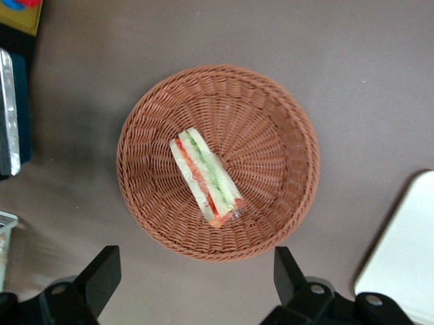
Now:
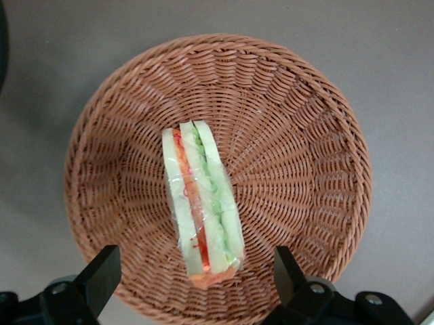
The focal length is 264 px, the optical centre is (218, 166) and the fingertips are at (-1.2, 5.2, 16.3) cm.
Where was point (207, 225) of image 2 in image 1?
[211, 192]
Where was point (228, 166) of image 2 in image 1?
[219, 150]
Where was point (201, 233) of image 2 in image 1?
[209, 198]
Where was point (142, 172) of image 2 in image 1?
[166, 173]
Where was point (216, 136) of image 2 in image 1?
[205, 133]
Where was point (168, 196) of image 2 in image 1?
[187, 182]
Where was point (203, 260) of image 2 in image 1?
[214, 212]
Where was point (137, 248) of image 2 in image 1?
[181, 221]
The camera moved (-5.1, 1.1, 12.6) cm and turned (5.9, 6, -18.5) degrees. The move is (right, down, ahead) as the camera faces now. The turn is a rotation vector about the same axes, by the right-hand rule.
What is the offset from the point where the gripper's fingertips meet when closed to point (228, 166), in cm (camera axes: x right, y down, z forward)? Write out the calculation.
Match in image 1: (219, 150)
Lens distortion: small
With the camera's turn undone = (219, 150) rotated by (-5.9, -6, 18.5) degrees = (192, 173)
Disparity in x = 192 - 228 = -36 px
Pixels from centre = 192 - 218 = -26 px
Depth = (focal length × move right - pixels from centre × move ahead) / disparity = (264 × (-5.1) - (-26) × 12.6) / (-36) = (-1346.4 - (-327.6)) / (-36) = -1018.8 / (-36) = 28.3 cm
Right of the camera = (x - centre x) × depth / focal length = (228 - 218) × 28.3 / 264 = 1.1 cm
Down from the camera = (y - centre y) × depth / focal length = (166 - 166) × 28.3 / 264 = 0.0 cm
From the fingertips = (right, down, depth) - fingertips = (1.1, 0.0, 28.3) - (-1.2, 5.2, 16.3) = (2.3, -5.2, 12.0) cm
Between the fingers? no
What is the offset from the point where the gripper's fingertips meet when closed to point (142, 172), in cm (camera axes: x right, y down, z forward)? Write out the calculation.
Match in image 1: (166, 173)
Lens distortion: small
With the camera's turn undone = (166, 173) rotated by (-5.9, -6, 18.5) degrees = (133, 178)
Disparity in x = 133 - 142 = -9 px, too small to triangulate
Depth ≈ 29.1 cm
Right of the camera ≈ -8.5 cm
Down from the camera ≈ 0.8 cm
From the fingertips = (right, down, depth) - fingertips = (-8.5, 0.8, 29.1) - (-1.2, 5.2, 16.3) = (-7.3, -4.4, 12.8) cm
Between the fingers? no
